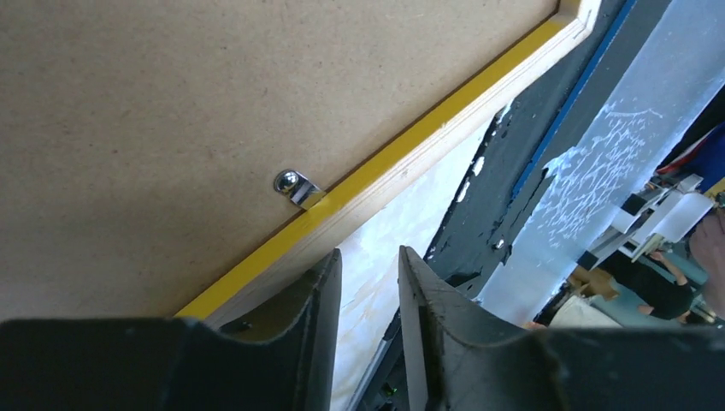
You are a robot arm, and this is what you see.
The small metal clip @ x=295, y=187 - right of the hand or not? no
